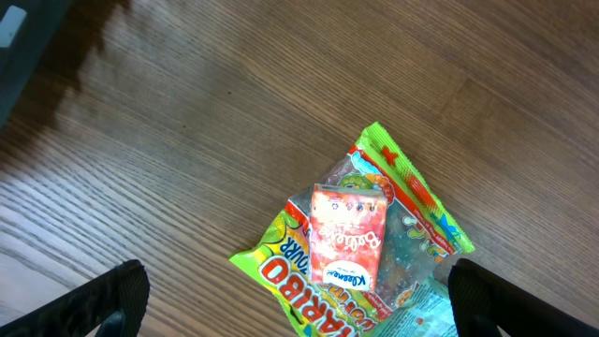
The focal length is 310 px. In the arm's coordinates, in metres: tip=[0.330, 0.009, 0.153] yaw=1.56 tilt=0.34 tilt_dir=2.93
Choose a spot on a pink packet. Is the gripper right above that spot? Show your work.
Pink packet: pixel (348, 213)
Going straight down, the gripper lands at: (285, 184)
Gap right in the image ≈ 0.041 m
Gap up in the image ≈ -0.012 m
Image right, in the arm's axes = (cos(yaw), sin(yaw)) = (cos(1.56), sin(1.56)) = (0.011, 1.000)
Image up, in the arm's axes = (-sin(yaw), cos(yaw)) = (-1.000, 0.011)
Move = gap right · image right + gap up · image up = 0.041 · (0.011, 1.000) + (-0.012) · (-1.000, 0.011) = (0.012, 0.041) m
Goal = tip + move = (0.330, 0.009) + (0.012, 0.041) = (0.342, 0.050) m
Length of the move = √(0.012² + 0.041²) = 0.043 m
Lined up (within 0.02 m)? 0.043 ≥ 0.02, so no
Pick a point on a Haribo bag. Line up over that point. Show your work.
Haribo bag: pixel (329, 310)
Going straight down, the gripper lands at: (285, 184)
Gap right in the image ≈ 0.036 m
Gap up in the image ≈ -0.102 m
Image right, in the arm's axes = (cos(yaw), sin(yaw)) = (cos(1.56), sin(1.56)) = (0.011, 1.000)
Image up, in the arm's axes = (-sin(yaw), cos(yaw)) = (-1.000, 0.011)
Move = gap right · image right + gap up · image up = 0.036 · (0.011, 1.000) + (-0.102) · (-1.000, 0.011) = (0.102, 0.035) m
Goal = tip + move = (0.330, 0.009) + (0.102, 0.035) = (0.432, 0.044) m
Length of the move = √(0.102² + 0.035²) = 0.108 m
Lined up before moving (within 0.02 m)? 0.108 ≥ 0.02, so no
